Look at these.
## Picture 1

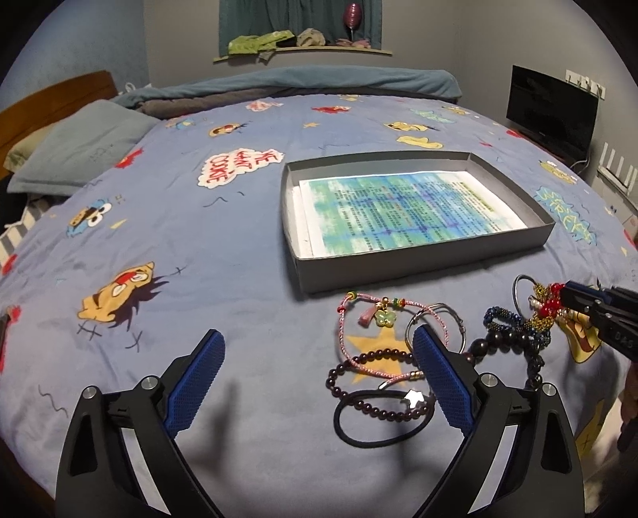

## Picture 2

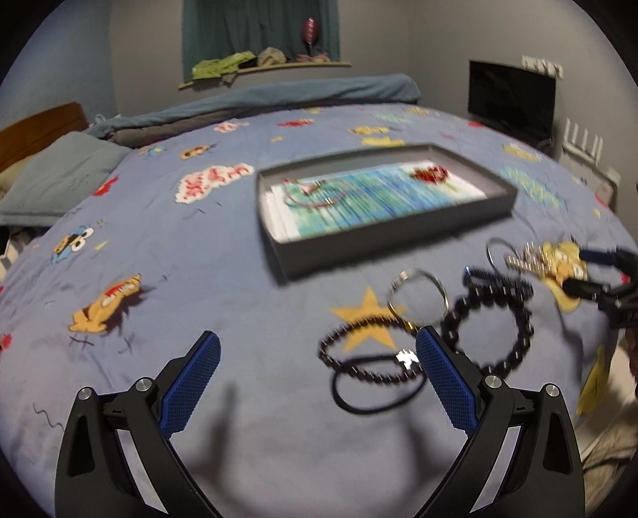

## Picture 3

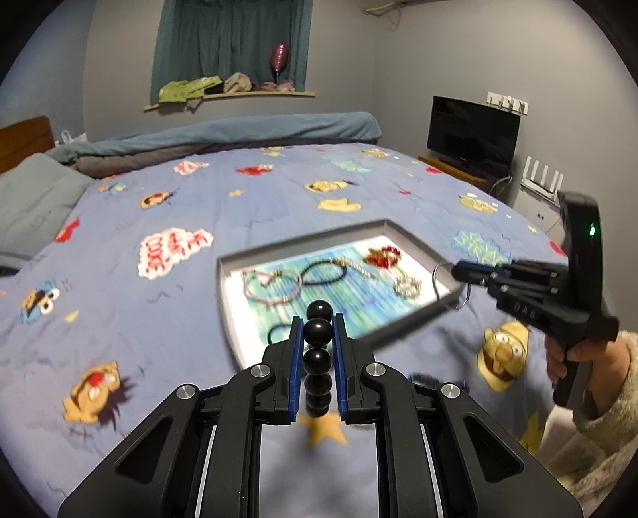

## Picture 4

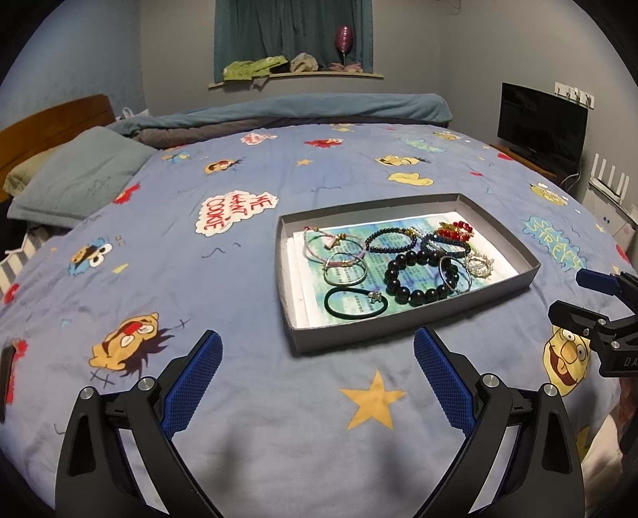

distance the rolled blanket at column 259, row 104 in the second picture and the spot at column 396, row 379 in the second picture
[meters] 1.233 metres
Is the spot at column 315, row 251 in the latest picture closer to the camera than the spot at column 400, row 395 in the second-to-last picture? No
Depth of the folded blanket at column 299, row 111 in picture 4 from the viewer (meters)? 1.015 metres
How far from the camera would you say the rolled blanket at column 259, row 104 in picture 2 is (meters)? 0.978 metres
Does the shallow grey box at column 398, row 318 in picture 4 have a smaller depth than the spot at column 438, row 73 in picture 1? Yes
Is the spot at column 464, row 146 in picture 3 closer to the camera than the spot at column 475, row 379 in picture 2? No
